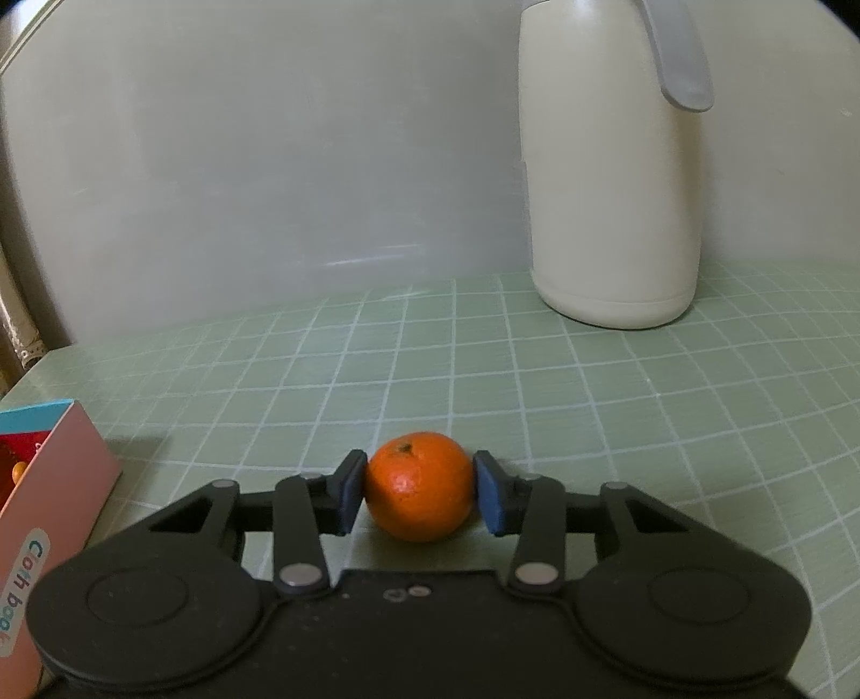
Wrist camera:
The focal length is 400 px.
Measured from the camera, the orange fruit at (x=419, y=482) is 11.4 centimetres away.
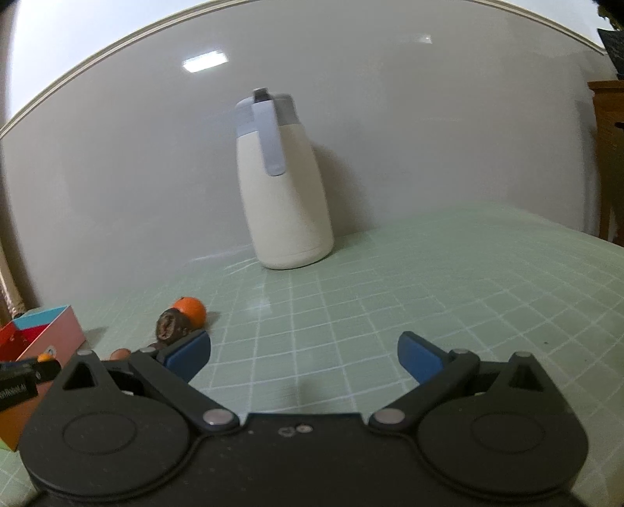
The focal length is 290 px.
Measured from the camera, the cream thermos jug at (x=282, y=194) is 38.3 centimetres away.
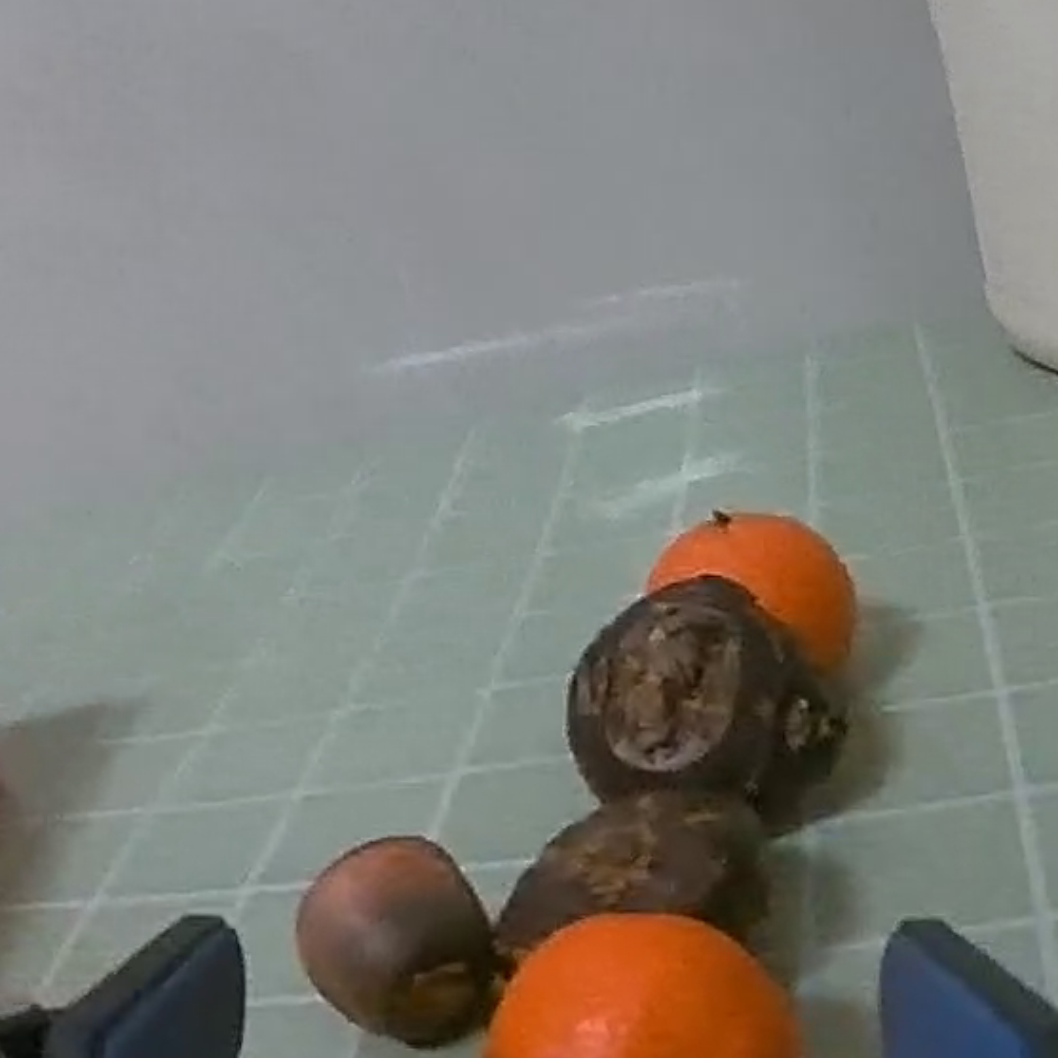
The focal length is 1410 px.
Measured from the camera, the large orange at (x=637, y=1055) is 15.3 centimetres away.
